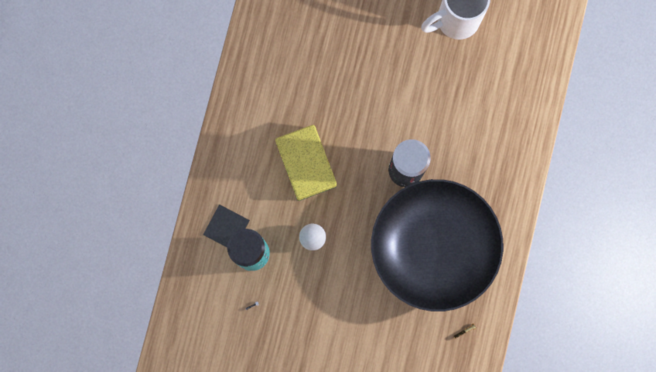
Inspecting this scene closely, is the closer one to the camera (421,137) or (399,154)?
(399,154)

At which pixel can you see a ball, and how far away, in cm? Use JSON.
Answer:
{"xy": [312, 236], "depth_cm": 172.2}

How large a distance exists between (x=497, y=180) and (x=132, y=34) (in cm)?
122.3

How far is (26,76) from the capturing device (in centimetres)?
269.5

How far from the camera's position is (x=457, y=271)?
175.0cm

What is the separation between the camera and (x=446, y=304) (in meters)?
1.712

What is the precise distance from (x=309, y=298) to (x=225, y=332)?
13.4 centimetres

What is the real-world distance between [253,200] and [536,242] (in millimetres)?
1061

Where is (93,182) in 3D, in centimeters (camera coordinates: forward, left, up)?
(266.5, 53.6, 0.8)

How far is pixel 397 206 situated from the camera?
1.739 m

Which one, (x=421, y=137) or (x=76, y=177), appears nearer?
(x=421, y=137)

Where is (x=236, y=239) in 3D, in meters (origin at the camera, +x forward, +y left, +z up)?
(1.627, 0.128, -0.074)

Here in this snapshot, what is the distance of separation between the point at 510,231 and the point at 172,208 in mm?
1095

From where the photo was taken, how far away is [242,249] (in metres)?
1.626

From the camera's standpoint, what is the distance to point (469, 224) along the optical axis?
5.751ft

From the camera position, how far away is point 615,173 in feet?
8.747

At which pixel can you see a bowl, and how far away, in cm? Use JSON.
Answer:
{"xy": [437, 245], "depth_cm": 175.6}

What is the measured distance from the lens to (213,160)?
177.6 centimetres

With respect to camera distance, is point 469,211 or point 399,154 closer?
point 399,154
